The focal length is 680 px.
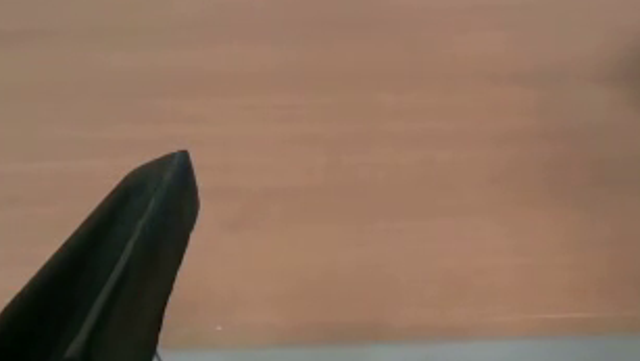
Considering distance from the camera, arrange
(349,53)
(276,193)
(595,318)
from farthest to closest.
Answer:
(349,53) → (276,193) → (595,318)

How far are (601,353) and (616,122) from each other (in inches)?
7.53

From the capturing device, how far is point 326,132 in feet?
1.741

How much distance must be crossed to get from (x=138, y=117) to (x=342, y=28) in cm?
21.4

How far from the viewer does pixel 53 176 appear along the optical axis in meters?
0.518

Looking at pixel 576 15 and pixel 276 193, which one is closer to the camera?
pixel 276 193

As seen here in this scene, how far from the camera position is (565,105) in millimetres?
531

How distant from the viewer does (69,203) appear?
49.3 centimetres

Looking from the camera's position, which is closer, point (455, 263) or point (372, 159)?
point (455, 263)

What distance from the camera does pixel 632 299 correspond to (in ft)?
1.230

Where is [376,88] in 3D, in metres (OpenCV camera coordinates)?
(0.049, -0.077, 0.573)

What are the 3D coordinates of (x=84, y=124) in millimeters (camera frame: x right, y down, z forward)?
(-185, -45, 568)

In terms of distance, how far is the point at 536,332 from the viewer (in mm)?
376

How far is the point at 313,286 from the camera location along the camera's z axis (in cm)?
41.0

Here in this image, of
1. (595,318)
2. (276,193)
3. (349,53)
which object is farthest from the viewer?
(349,53)

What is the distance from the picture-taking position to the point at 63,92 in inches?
23.97

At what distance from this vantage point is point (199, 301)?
409mm

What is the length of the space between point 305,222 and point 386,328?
103 millimetres

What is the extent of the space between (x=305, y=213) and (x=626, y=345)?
0.223m

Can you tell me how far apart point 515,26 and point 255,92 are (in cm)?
25.9

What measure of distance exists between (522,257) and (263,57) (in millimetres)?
322

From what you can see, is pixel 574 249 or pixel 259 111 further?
pixel 259 111

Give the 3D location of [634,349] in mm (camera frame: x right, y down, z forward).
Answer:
(199, 107, 406)
